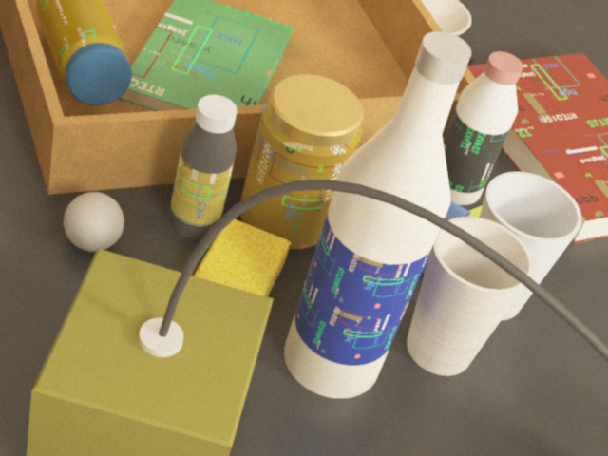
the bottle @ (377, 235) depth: 73.9 centimetres
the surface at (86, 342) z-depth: 71.4 centimetres
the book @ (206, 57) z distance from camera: 109.4 centimetres
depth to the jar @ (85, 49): 96.6 centimetres
